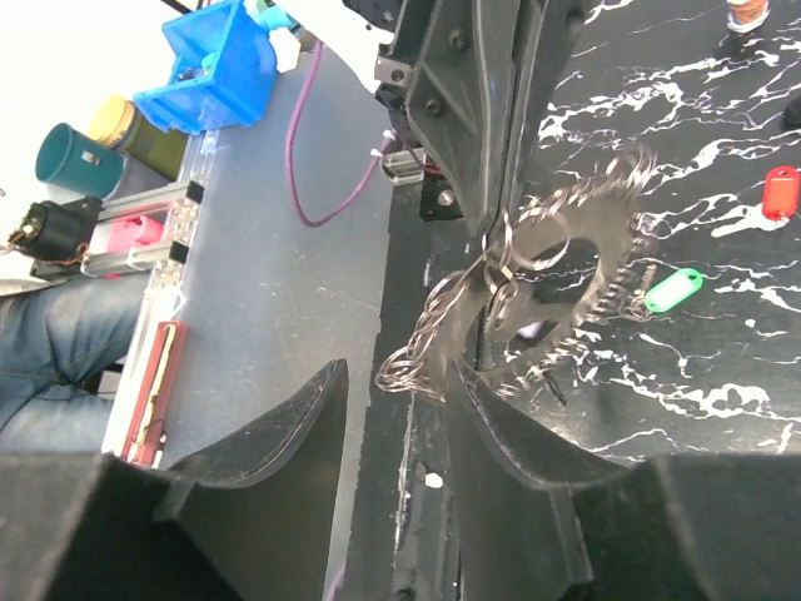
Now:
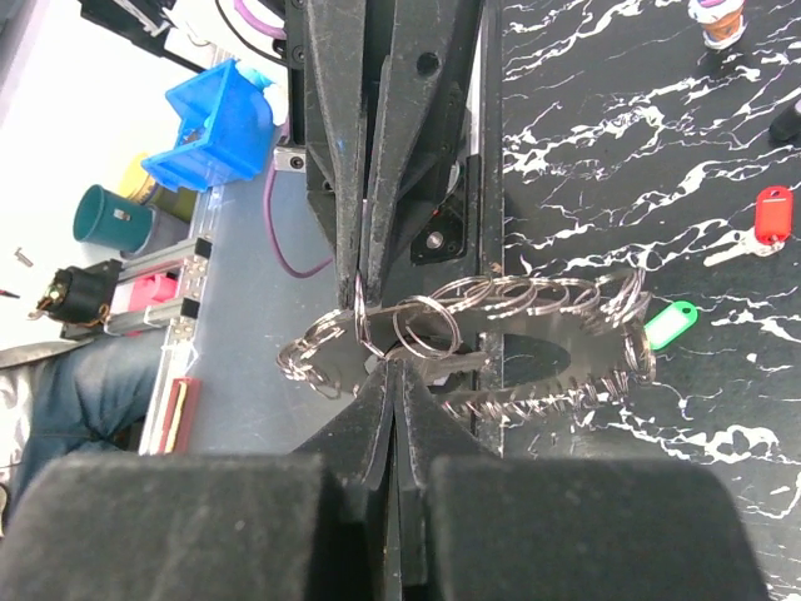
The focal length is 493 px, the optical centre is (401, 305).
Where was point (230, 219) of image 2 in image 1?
[225, 165]
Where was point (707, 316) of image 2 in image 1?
[711, 283]
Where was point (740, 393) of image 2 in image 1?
[736, 355]
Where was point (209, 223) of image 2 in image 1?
[201, 167]
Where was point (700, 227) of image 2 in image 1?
[710, 200]
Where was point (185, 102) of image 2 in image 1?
[183, 37]
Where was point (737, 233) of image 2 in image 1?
[745, 208]
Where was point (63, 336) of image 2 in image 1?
[33, 274]
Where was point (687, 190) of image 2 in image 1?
[700, 165]
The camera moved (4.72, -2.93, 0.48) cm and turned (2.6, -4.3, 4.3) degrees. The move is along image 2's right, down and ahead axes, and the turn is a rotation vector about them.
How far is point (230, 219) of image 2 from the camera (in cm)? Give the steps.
Match in image 1: (225, 165)
Lens distortion: small
Without the rotation = (225, 165) rotated by (-2.6, 4.3, -4.3) degrees = (259, 204)
Shift in x = 259 − 230 = 29 px
Pixels from centre = 259 − 401 = -142 px
Depth = (focal length × move right − pixels from centre × move ahead) ÷ shift = (493 × 4.72 − (-142) × 0.48) ÷ 29 = (2326.96 − (-68.16)) ÷ 29 = 2395.12 ÷ 29 = 82.6 cm
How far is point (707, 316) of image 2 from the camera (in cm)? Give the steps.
Match in image 1: (711, 283)
Lens distortion: small
Without the rotation = (711, 283) rotated by (-2.6, 4.3, -4.3) degrees = (763, 279)
Shift in x = 763 − 707 = 56 px
Pixels from centre = 763 − 401 = 362 px
Depth = (focal length × move right − pixels from centre × move ahead) ÷ shift = (493 × 4.72 − 362 × 0.48) ÷ 56 = (2326.96 − 173.76) ÷ 56 = 2153.2 ÷ 56 = 38.4 cm
